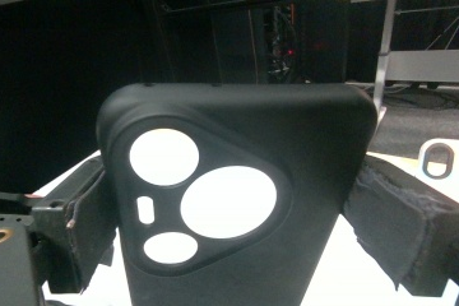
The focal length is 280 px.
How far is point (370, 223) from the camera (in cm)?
7.9
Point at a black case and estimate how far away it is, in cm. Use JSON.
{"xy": [292, 130], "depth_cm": 7.3}
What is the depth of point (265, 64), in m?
1.58
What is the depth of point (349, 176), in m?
0.08
